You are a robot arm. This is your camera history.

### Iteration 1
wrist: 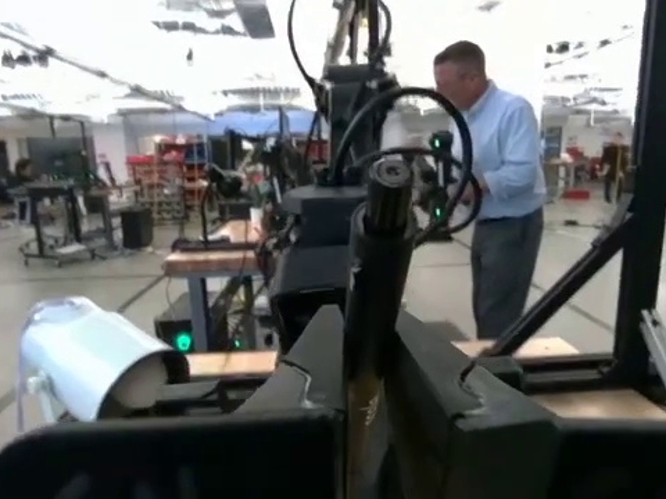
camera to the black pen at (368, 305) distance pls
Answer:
0.3 feet
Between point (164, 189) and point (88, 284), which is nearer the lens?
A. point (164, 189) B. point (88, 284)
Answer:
B
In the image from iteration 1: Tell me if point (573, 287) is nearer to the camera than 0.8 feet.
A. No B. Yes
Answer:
A
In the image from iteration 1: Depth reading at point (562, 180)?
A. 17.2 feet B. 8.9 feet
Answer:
A

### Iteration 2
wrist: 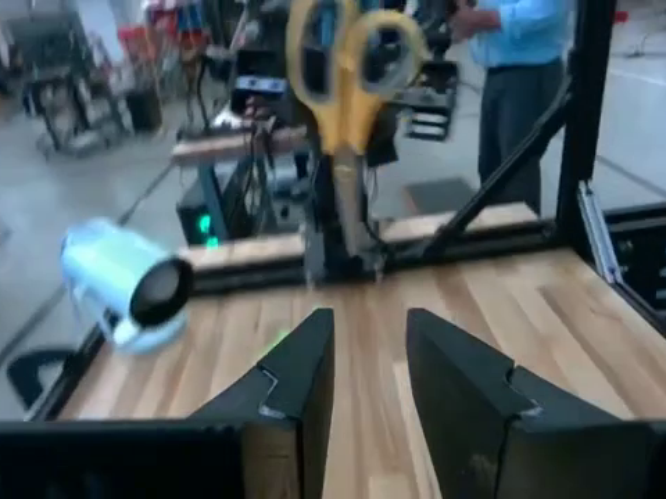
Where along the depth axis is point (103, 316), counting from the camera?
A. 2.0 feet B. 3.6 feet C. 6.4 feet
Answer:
A
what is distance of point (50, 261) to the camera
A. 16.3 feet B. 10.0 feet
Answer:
B
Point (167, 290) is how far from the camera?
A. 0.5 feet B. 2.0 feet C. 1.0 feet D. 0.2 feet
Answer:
B
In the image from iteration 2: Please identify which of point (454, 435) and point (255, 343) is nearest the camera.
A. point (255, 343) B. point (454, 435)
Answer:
B
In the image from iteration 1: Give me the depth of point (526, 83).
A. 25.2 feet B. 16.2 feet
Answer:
B
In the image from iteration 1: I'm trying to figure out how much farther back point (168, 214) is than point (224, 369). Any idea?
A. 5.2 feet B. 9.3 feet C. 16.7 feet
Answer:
C
